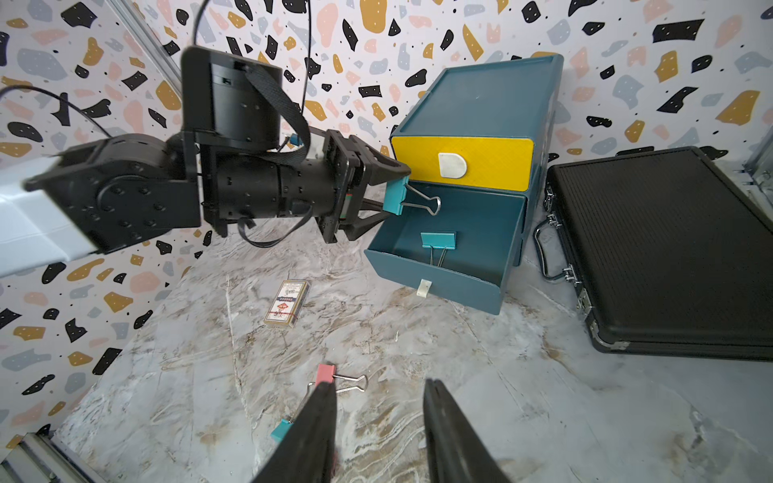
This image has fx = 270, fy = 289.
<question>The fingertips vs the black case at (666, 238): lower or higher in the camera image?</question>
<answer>Lower</answer>
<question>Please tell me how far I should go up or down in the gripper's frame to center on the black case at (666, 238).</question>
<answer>Down: 62 millimeters</answer>
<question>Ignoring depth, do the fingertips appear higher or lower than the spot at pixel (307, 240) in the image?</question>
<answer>Lower</answer>
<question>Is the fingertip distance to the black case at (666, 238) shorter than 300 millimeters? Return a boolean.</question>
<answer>False</answer>
